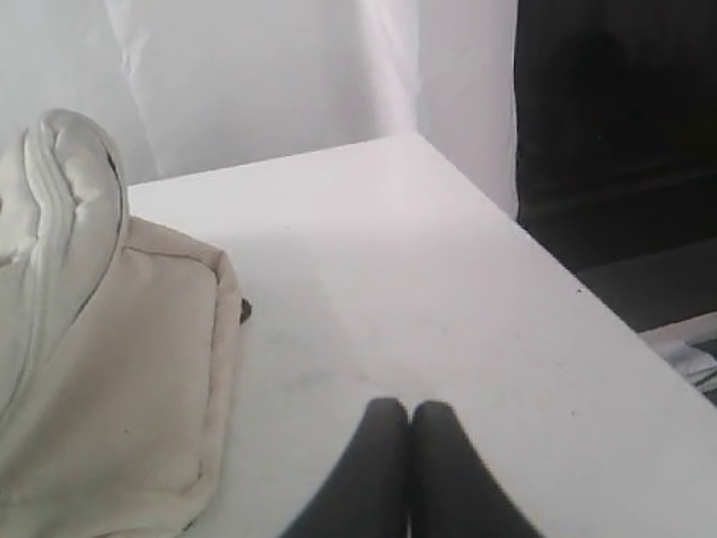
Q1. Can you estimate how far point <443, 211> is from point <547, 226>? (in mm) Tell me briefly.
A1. Approximately 1433 mm.

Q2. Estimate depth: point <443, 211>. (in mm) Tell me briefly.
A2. Maybe 599 mm.

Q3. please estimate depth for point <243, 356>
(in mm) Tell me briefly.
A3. Looks like 458 mm.

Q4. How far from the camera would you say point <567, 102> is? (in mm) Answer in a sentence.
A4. It's 2033 mm away.

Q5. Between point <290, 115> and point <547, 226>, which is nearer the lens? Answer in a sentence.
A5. It looks like point <290, 115> is nearer.

